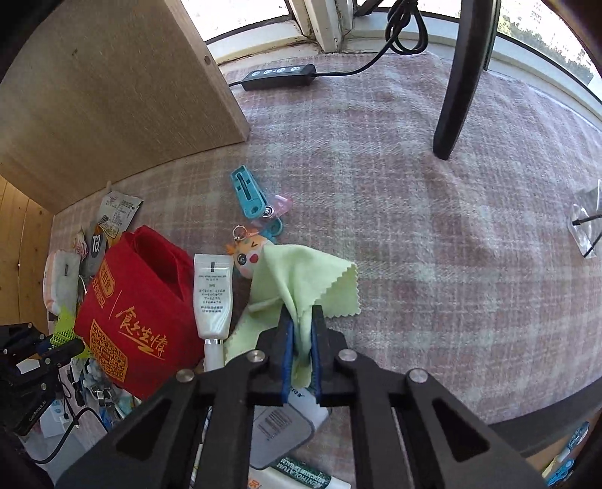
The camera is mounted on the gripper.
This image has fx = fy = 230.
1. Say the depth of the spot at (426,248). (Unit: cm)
It's roughly 12.3 cm from the lens.
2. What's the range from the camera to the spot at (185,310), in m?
Roughly 0.115 m from the viewpoint.
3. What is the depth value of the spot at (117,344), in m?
Roughly 0.101 m from the viewpoint.
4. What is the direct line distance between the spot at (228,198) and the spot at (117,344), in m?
0.129 m or so.
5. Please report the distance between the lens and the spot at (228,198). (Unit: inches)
Maybe 6.3 in.
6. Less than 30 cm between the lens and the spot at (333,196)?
yep
